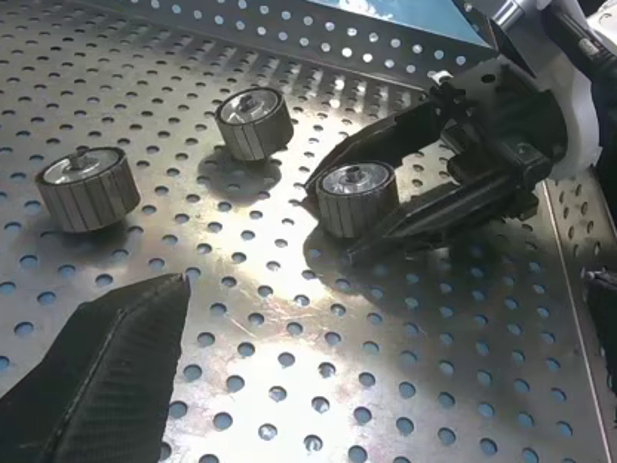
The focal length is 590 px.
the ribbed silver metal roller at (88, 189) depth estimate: 23 cm
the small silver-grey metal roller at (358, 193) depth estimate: 26 cm
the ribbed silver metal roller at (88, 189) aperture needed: 4 cm
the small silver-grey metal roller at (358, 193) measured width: 4 cm
